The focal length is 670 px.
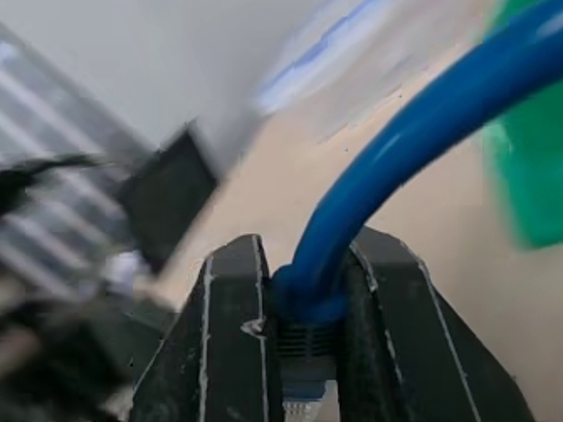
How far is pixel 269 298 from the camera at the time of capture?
0.255 ft

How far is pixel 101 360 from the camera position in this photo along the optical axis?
20.3 cm

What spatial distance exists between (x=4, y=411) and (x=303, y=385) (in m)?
0.132

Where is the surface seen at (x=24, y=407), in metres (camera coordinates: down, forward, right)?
(0.057, 0.191, -0.075)

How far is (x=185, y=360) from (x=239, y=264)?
0.017m

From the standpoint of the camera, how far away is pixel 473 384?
2.60 inches

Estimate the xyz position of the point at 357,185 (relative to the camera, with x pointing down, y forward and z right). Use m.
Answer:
(-0.003, 0.067, 0.007)

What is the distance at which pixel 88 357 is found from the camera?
7.93 inches

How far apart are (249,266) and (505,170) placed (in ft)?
0.463

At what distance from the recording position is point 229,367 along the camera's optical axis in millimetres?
65

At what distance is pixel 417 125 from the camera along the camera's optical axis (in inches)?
2.48

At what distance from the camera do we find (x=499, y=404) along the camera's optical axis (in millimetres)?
65

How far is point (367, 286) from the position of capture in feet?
0.255

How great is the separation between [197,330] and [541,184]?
15.0 cm

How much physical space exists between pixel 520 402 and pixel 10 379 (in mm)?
164

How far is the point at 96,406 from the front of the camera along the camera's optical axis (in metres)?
0.200

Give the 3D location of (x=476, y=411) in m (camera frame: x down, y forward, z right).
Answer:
(0.019, 0.064, 0.018)
